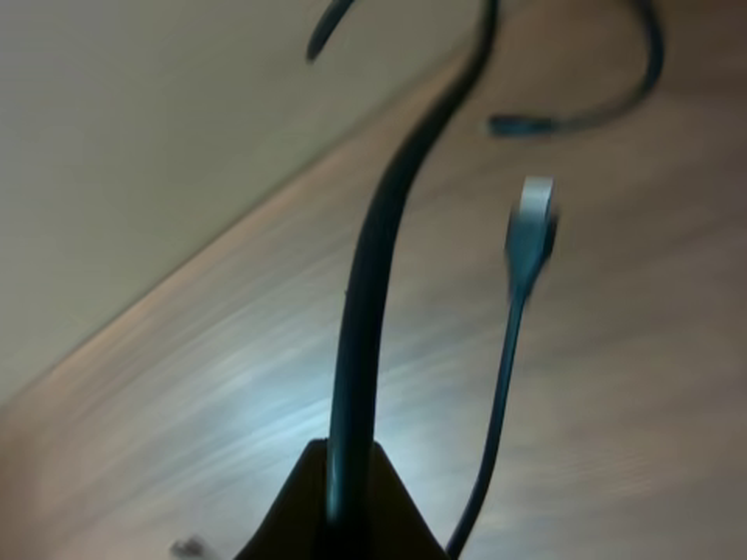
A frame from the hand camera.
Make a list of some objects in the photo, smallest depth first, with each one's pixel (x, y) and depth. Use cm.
- black cable: [480, 489]; 41.1 cm
- black cable: [503, 126]; 43.2 cm

